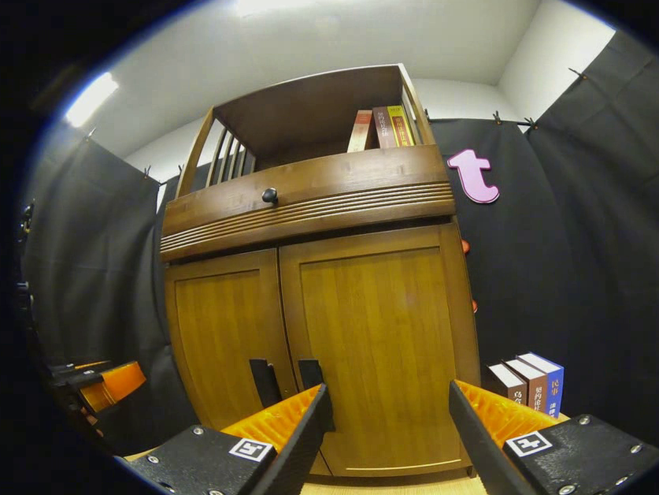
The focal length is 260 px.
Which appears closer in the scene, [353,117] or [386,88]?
[386,88]

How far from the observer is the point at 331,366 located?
0.332 meters

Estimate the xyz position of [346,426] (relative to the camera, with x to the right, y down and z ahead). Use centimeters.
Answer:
(1.0, 31.7, 30.2)

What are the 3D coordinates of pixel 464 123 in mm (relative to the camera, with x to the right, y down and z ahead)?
(603, -702, 945)

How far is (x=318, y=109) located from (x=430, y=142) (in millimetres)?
472

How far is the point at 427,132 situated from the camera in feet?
1.380

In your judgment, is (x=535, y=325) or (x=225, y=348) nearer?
(x=225, y=348)

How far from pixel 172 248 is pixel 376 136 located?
1.900 ft

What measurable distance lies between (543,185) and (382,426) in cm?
116.0

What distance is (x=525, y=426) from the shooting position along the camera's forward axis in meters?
0.055

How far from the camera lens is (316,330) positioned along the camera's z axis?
0.351 metres

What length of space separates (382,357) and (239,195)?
39.0cm

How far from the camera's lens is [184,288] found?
1.382 ft

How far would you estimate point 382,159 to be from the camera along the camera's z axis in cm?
39.3

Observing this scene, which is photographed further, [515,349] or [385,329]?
[515,349]

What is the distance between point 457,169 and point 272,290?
2.930ft

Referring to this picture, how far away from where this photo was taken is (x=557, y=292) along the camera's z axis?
2.140ft

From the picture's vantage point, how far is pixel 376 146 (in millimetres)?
615

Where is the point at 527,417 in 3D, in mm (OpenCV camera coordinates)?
(83, 86, 60)

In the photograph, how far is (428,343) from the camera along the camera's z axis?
30.4cm

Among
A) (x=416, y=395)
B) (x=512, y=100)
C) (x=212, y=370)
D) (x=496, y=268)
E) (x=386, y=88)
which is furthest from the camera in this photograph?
(x=512, y=100)

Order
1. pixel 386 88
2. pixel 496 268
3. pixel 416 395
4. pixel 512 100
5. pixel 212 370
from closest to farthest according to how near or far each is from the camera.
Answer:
pixel 416 395
pixel 212 370
pixel 386 88
pixel 496 268
pixel 512 100

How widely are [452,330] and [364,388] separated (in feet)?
0.533
